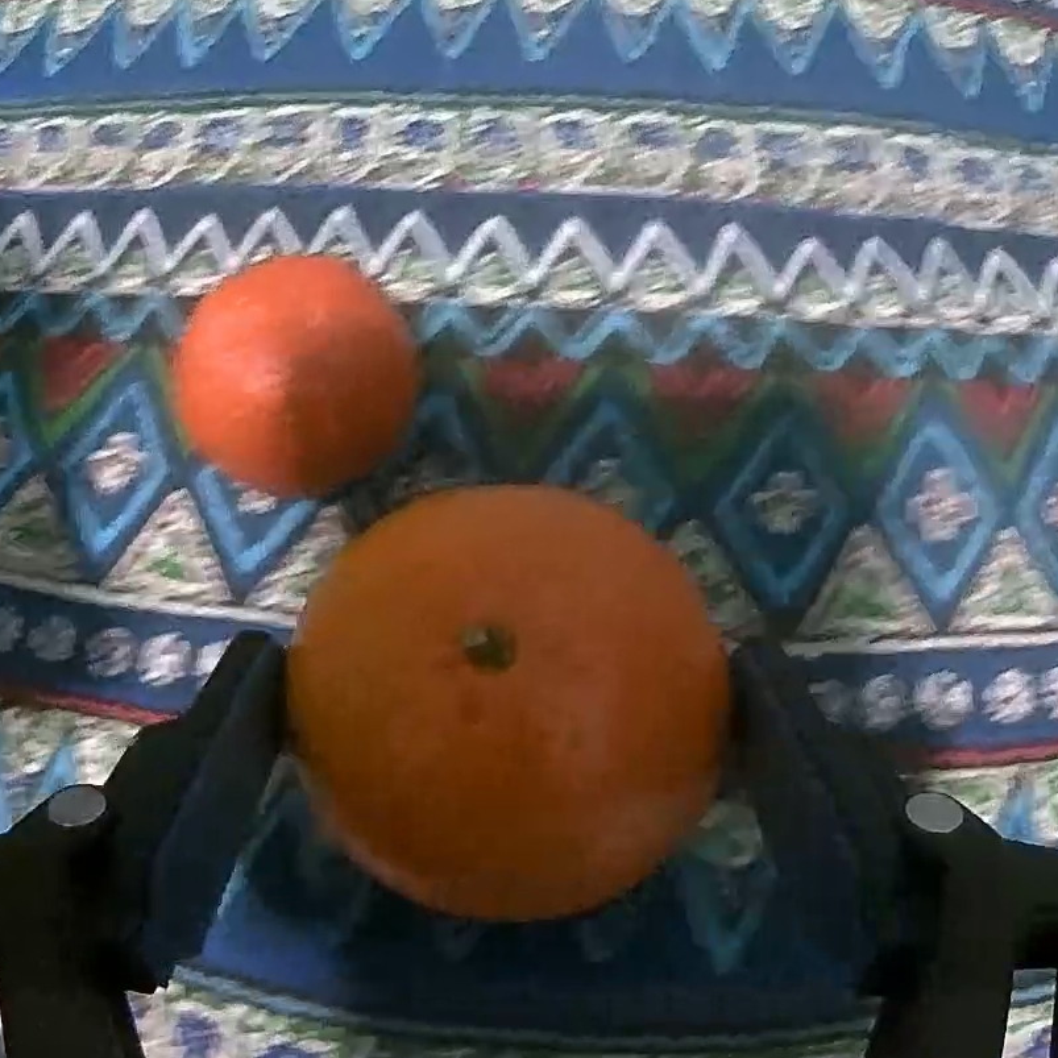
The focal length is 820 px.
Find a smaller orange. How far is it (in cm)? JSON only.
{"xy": [297, 370], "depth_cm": 13.1}
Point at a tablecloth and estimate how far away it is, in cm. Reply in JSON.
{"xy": [672, 146], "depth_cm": 18.5}
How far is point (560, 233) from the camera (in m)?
0.181
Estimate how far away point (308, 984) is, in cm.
12.0
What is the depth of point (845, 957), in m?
0.062
